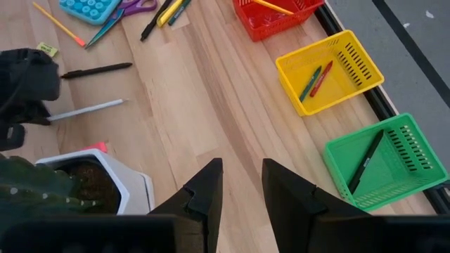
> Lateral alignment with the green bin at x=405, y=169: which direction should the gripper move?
right
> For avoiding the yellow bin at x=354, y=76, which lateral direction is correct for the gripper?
left
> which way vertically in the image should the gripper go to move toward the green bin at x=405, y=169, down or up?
down
